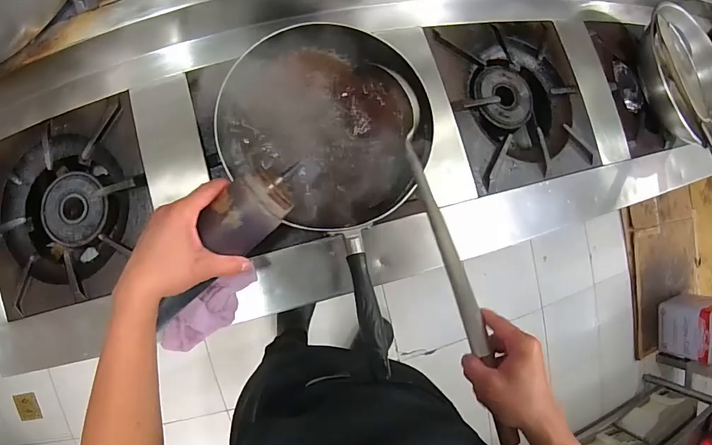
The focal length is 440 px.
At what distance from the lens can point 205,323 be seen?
565 mm

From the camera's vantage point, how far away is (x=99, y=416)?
1.024 feet

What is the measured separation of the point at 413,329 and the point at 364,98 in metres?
1.014

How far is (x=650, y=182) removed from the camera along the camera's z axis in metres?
0.812

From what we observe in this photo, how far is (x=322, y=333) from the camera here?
1.320 metres

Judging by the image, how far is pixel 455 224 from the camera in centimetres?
70.7

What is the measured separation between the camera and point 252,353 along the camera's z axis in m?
1.262

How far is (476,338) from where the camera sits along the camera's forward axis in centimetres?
42.7

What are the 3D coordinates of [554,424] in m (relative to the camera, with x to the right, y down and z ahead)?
(0.196, 0.183, 0.352)

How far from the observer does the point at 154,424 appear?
0.339m

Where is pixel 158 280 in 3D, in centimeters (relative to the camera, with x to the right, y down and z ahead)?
(-17.4, 5.0, 35.6)

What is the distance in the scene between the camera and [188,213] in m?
0.387

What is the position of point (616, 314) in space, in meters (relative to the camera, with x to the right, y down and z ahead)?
(1.131, 0.358, 1.602)

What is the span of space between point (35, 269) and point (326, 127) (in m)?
0.490

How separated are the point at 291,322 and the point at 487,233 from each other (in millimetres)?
776

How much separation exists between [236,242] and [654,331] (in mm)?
2022
